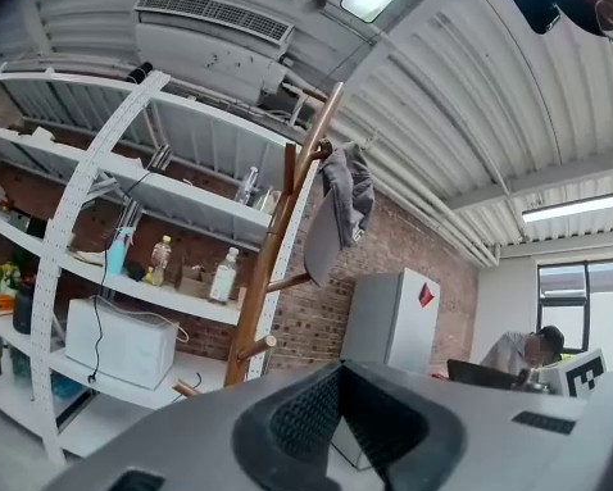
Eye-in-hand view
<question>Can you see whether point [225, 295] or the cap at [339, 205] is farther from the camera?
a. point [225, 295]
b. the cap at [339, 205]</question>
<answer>a</answer>
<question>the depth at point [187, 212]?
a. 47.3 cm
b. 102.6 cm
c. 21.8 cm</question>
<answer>b</answer>
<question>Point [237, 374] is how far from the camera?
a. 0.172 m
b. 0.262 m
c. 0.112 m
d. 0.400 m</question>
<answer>b</answer>
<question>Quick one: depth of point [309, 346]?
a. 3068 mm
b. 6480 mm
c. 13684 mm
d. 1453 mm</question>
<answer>d</answer>
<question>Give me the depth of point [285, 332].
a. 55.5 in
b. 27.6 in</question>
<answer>a</answer>
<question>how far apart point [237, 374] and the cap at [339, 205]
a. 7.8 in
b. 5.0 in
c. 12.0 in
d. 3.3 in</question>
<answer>c</answer>
